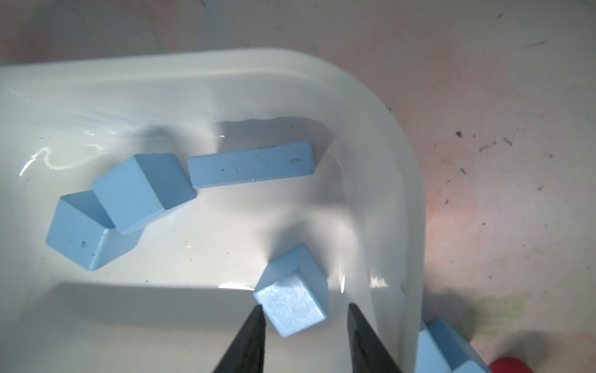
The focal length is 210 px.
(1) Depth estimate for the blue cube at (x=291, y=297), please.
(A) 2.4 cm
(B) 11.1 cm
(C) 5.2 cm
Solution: (B) 11.1 cm
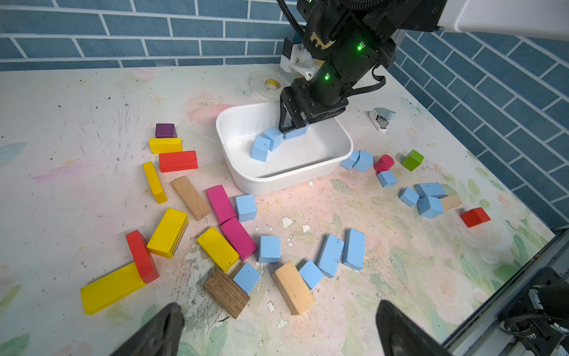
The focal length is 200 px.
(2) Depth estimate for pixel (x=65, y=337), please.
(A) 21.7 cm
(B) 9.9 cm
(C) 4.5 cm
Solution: (A) 21.7 cm
